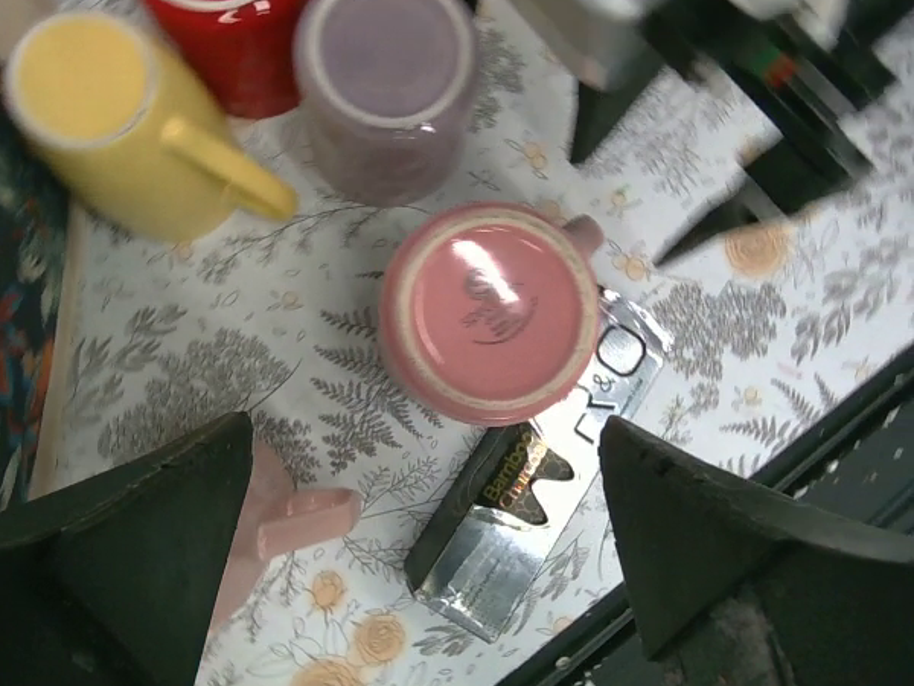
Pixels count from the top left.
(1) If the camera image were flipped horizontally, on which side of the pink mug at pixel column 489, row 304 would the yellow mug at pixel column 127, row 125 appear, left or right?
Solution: right
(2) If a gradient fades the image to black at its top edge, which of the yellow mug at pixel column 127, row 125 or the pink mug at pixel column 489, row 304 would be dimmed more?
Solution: the yellow mug
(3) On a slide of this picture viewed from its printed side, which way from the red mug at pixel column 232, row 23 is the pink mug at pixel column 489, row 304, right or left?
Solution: right
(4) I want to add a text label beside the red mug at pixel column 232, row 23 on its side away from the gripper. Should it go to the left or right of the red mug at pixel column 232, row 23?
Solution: left
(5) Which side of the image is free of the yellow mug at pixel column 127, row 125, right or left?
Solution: right
